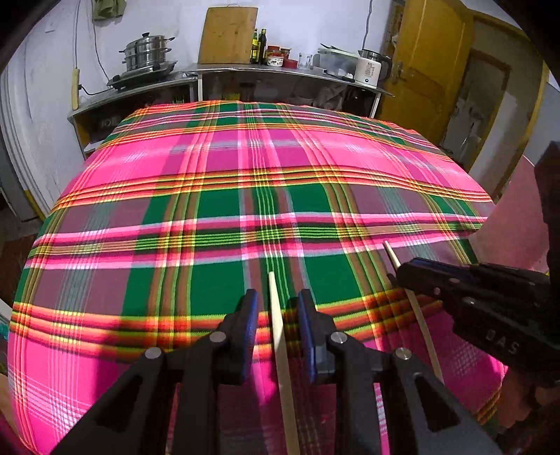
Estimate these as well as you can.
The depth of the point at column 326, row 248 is 156 millimeters.
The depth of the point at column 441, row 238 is 182 millimeters.
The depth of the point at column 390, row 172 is 243 millimeters.
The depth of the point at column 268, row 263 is 142 millimeters.
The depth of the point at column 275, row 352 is 106 millimeters.
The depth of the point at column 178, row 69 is 831 millimeters.
